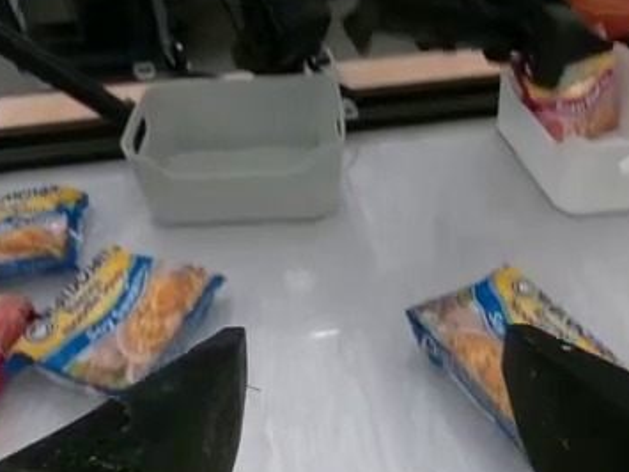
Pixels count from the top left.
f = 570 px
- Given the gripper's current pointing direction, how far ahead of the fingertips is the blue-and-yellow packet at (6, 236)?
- 34.6 centimetres
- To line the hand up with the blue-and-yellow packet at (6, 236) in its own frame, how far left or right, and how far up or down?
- 26.8 centimetres left and 9.9 centimetres down
